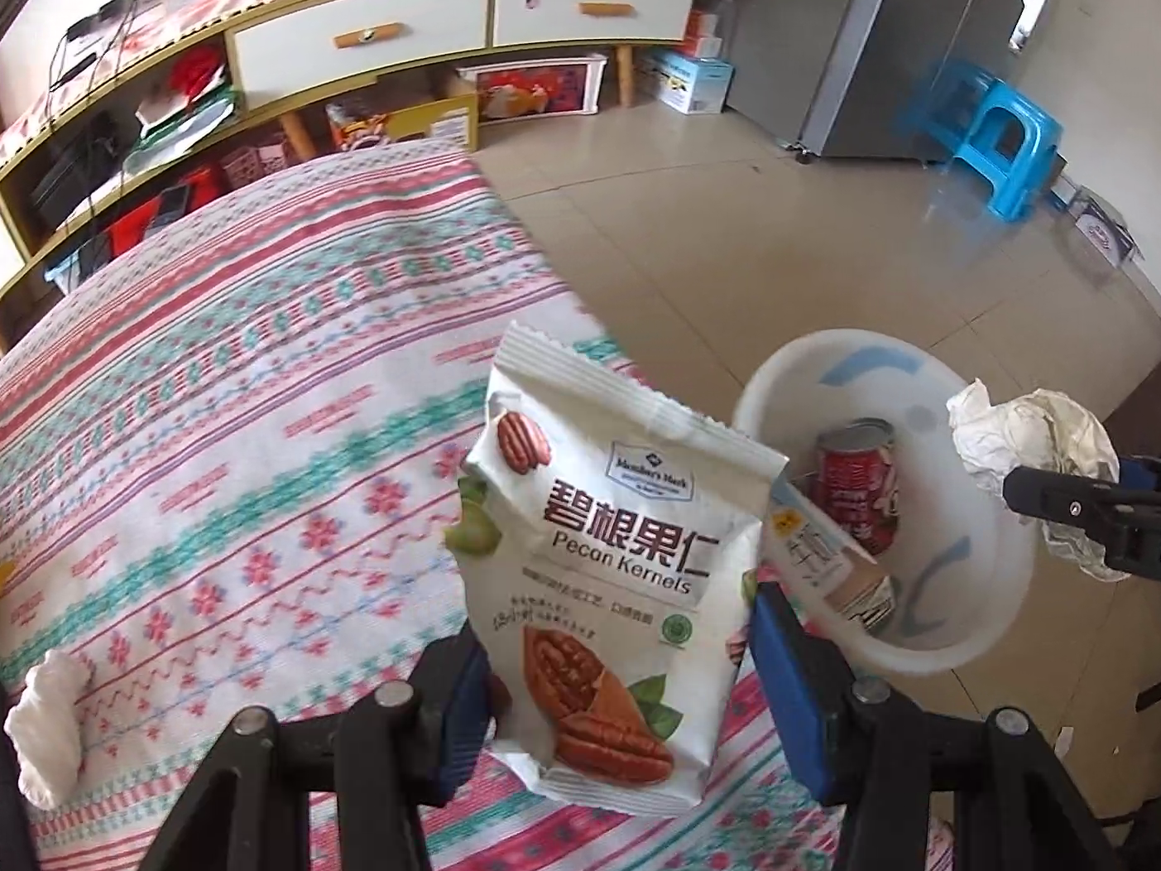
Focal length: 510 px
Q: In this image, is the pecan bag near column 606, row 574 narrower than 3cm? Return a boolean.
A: False
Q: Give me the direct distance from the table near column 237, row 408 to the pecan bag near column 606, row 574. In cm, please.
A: 18.0cm
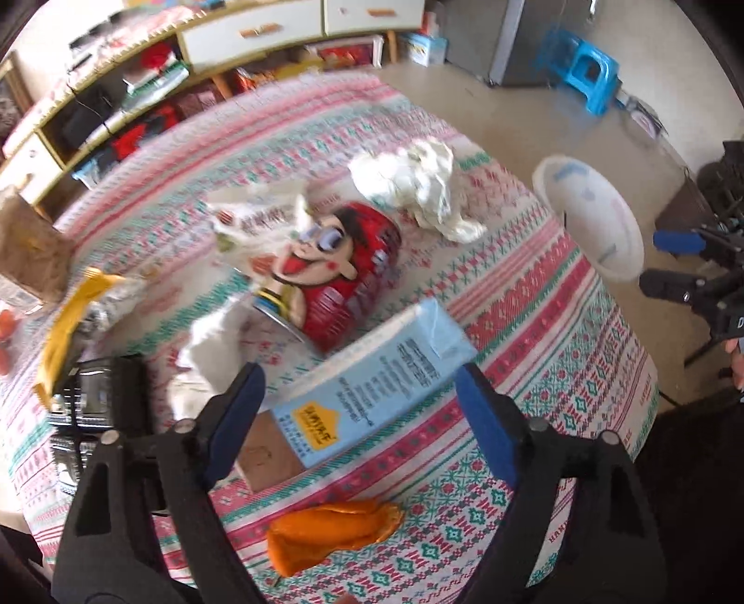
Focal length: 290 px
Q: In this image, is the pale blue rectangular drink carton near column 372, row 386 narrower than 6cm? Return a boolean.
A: True
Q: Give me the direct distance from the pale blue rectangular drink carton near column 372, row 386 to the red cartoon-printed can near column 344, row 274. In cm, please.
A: 5.6cm
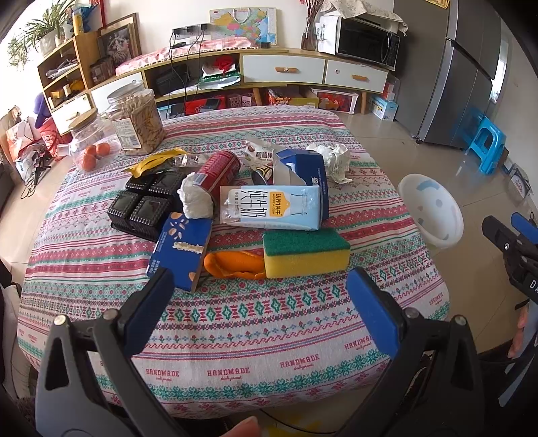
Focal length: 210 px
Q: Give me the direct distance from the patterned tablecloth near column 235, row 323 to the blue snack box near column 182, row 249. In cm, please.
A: 10.1cm
